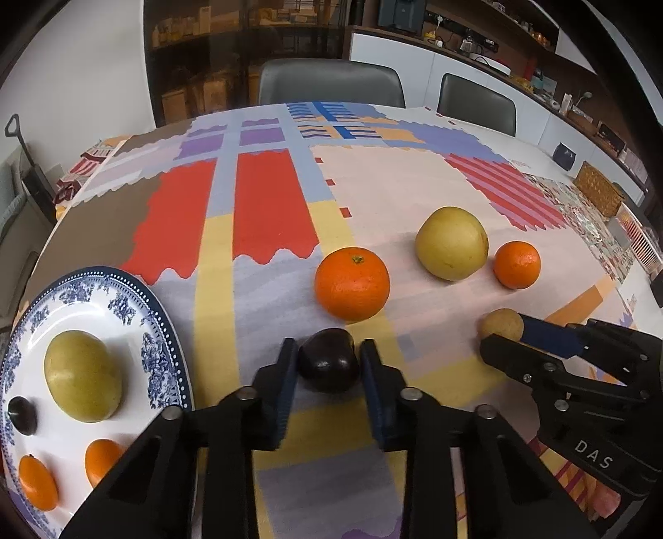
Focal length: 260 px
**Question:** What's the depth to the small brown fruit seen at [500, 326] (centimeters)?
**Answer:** 12.3

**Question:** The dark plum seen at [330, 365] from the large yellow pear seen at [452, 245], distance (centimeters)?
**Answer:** 9.8

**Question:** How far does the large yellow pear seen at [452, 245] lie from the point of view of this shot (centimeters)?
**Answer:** 13.7

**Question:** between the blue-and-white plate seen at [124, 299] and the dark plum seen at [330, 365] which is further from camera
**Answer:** blue-and-white plate

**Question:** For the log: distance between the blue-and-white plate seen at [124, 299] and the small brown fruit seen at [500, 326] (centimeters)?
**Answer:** 23.0

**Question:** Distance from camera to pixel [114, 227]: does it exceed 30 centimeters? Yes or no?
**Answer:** no

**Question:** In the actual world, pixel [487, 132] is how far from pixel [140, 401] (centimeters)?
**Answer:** 81.6

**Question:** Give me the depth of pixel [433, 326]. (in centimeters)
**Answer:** 14.4

